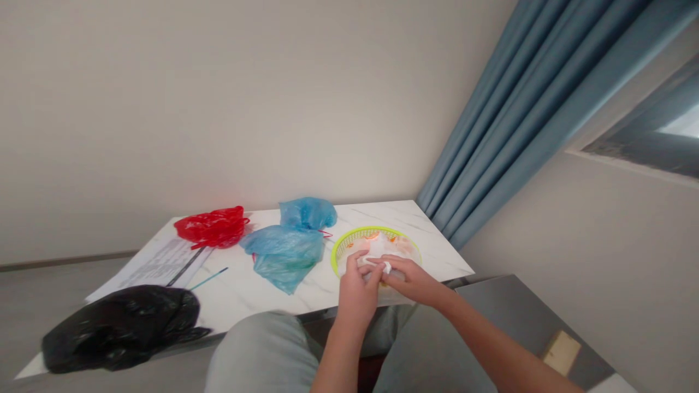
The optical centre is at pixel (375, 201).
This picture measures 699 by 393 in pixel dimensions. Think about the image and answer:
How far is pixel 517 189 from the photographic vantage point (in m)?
0.571

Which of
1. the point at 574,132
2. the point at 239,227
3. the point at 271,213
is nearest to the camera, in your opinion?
the point at 574,132

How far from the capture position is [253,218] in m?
0.814

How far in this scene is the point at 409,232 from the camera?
33.15 inches

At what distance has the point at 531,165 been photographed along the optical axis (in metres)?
0.501

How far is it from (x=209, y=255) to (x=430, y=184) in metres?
1.038

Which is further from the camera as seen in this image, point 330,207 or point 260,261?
point 330,207

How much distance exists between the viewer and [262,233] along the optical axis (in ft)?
1.987

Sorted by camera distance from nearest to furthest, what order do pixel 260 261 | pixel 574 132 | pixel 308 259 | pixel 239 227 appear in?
1. pixel 574 132
2. pixel 260 261
3. pixel 308 259
4. pixel 239 227

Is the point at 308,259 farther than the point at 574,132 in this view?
Yes

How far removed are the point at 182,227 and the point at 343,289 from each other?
716mm

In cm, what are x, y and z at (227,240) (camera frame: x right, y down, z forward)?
(-57.0, 19.9, 66.1)

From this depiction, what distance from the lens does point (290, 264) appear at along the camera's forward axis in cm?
56.5

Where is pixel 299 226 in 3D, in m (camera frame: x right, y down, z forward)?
(-0.321, 0.139, 0.729)

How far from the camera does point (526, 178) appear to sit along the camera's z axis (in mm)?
535

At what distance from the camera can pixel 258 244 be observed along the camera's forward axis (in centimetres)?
57.8

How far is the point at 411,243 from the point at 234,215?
2.498 feet

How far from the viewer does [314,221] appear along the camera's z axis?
2.414ft

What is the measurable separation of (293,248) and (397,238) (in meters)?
0.350

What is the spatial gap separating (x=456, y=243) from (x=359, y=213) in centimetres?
53.9

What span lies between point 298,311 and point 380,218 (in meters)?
0.574

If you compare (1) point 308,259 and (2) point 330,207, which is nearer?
(1) point 308,259

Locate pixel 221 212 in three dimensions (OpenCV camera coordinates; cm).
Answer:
(-67.1, 6.1, 74.8)
